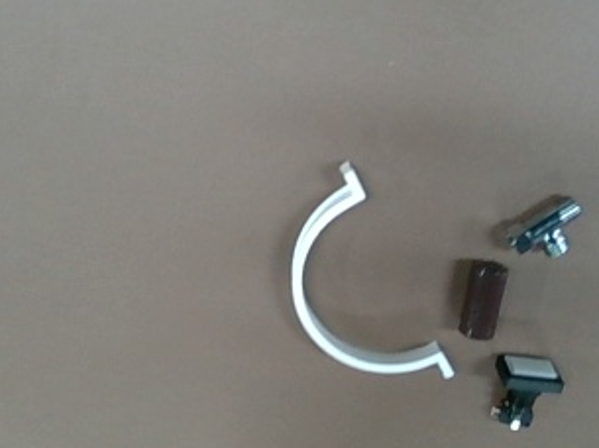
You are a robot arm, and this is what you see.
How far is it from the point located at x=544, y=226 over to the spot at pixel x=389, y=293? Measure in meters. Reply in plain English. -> Just about 0.136 m.
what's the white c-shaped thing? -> a curved bracket or clamp half
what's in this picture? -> a curved white bracket, a dark brown cylinder-like piece and two small metal and black fittings are lying on a plain brownish surface.
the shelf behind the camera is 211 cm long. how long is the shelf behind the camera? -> 211 cm
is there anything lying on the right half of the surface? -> yes, a few small items are lying over there.
